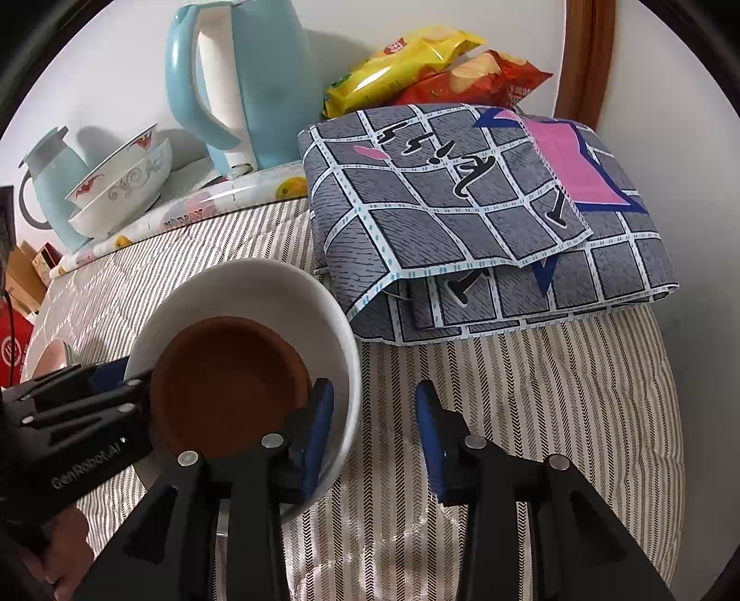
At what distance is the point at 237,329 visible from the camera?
116 mm

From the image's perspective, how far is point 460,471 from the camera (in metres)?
0.068

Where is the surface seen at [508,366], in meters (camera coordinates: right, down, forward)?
(0.075, 0.029, 0.147)

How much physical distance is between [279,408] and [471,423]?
0.096 metres

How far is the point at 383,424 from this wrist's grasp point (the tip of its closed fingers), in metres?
0.023

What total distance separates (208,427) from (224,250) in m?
0.168

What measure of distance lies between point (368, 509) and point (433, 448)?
68 mm

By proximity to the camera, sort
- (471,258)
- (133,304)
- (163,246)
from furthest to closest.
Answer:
(163,246)
(133,304)
(471,258)

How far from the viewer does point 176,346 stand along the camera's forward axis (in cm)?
10.5

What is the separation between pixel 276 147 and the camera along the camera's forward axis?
0.228 meters

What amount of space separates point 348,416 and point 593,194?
21.6cm

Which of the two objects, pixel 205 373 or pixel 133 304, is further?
pixel 133 304

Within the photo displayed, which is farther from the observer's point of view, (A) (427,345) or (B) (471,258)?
(A) (427,345)

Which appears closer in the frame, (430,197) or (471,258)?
(471,258)

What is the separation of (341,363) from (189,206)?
9.47 inches

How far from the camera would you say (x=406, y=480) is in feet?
0.408

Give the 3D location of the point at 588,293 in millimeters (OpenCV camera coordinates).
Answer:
(140, -15, 150)

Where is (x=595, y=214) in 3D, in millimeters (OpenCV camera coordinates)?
(156, -71, 148)

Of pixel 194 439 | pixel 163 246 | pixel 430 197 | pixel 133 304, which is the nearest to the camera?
pixel 194 439

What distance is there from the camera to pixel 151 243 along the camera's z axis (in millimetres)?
245

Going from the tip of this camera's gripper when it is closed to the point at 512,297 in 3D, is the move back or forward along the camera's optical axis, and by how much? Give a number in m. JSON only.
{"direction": "forward", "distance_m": 0.031}

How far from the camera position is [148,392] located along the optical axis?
95mm

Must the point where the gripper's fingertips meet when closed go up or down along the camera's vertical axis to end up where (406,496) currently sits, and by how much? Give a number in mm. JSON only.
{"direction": "down", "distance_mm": 53}

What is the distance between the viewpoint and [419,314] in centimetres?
15.6

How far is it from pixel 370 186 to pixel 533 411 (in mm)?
150

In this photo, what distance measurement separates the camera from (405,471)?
0.415ft

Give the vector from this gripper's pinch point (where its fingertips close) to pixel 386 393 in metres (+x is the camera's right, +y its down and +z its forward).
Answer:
(0.004, 0.005, 0.018)
